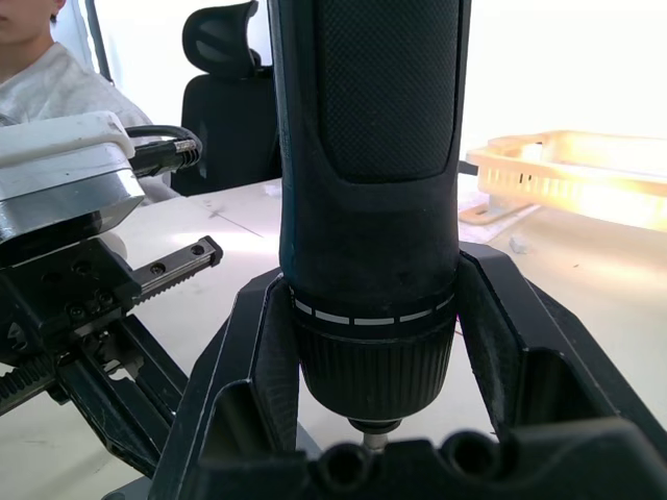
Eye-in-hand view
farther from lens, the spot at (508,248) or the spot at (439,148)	spot at (508,248)
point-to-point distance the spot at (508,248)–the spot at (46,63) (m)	0.888
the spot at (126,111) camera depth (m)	0.769
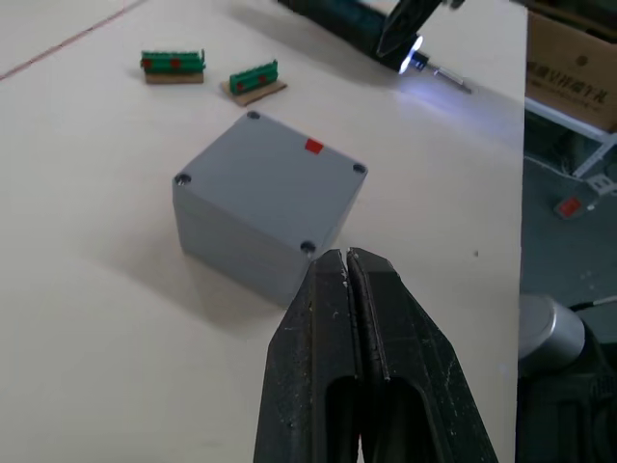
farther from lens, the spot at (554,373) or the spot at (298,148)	spot at (554,373)
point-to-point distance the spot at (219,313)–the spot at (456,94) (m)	0.331
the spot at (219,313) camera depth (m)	0.203
